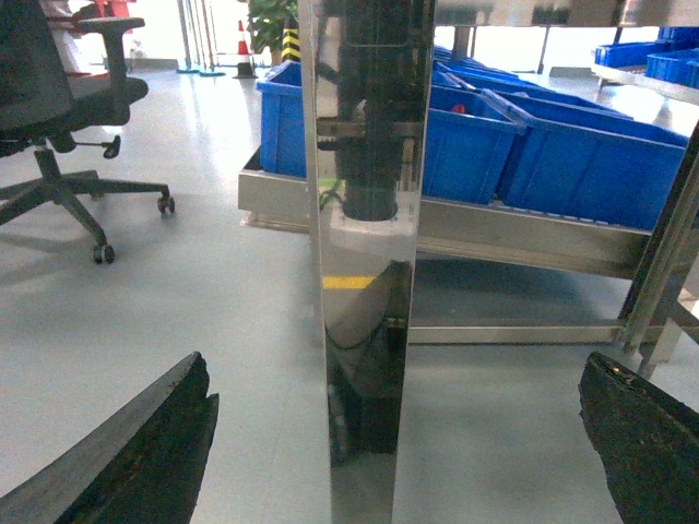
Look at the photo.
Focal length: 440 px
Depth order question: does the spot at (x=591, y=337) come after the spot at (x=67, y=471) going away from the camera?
yes
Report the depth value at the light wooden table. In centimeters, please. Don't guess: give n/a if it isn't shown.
n/a
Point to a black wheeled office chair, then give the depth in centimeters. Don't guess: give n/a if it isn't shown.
(x=67, y=121), 112.3cm
